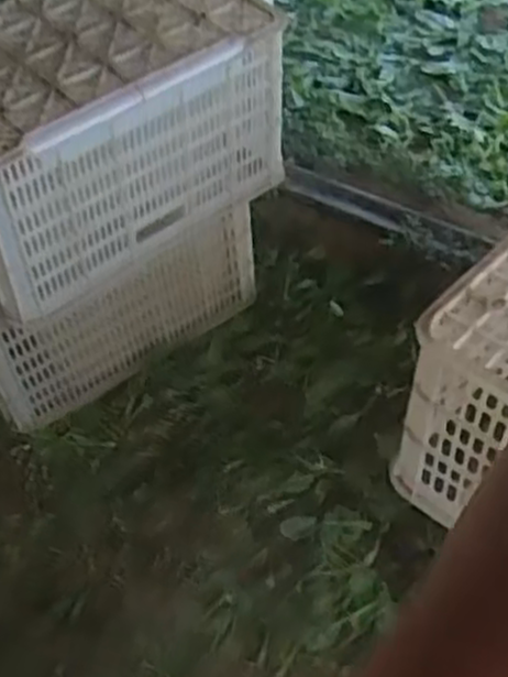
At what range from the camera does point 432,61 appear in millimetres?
2509

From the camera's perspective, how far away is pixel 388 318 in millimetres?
1822

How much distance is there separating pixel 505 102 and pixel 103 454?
4.945ft

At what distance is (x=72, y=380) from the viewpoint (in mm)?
1692

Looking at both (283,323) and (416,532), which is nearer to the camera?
(416,532)

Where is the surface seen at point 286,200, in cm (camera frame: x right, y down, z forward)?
(6.9, -29.5, 189.0)

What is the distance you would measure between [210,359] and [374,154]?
718 mm

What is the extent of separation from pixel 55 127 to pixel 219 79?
0.290 m

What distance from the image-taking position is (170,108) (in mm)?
1340

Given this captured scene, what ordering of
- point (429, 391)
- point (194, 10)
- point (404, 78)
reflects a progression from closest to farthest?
point (429, 391) → point (194, 10) → point (404, 78)

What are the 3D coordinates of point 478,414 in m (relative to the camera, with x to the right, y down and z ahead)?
(0.257, 0.087, 1.003)

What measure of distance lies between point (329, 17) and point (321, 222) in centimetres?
100.5

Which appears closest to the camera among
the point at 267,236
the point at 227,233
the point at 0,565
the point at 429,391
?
the point at 429,391

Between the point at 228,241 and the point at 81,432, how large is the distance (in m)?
0.461

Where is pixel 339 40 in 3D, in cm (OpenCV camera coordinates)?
(24.5, -85.7, 254.7)

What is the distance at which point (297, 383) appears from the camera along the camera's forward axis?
1.720m

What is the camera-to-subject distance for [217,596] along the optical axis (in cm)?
137.4

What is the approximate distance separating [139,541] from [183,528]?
7.6 cm

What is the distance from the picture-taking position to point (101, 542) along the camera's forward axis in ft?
4.453

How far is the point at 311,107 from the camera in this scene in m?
2.233

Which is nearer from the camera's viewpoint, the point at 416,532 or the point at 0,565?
the point at 0,565

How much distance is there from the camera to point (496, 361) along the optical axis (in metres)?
0.958

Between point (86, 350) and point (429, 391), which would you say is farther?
point (86, 350)
